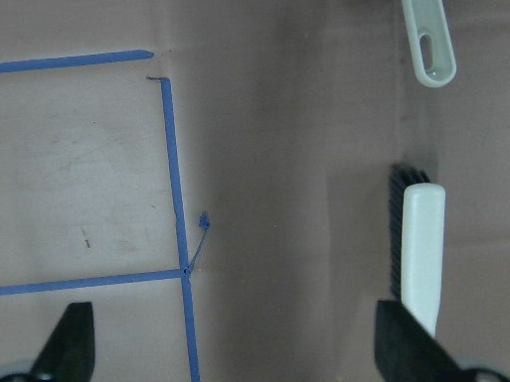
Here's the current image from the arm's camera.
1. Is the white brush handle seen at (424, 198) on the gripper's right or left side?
Right!
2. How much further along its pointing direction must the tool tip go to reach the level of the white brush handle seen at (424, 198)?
Around 27.5 centimetres forward.
